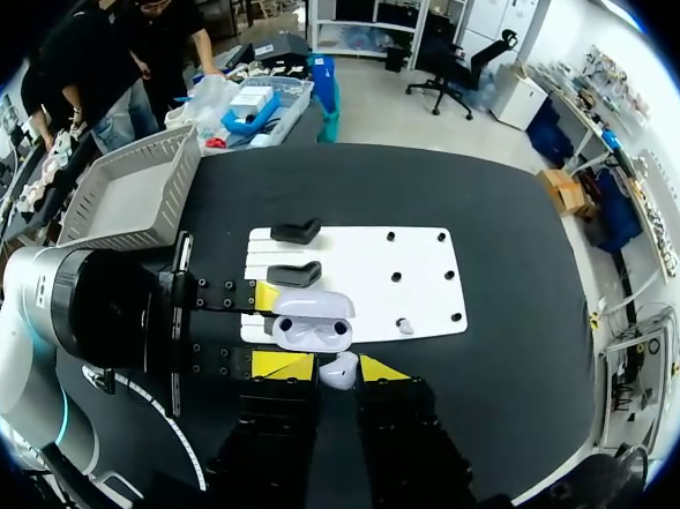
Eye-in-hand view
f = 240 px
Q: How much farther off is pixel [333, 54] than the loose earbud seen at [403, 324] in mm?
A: 2102
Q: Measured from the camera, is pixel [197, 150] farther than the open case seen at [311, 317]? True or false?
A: True
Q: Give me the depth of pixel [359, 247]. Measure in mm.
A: 332
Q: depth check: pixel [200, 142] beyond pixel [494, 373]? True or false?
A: True
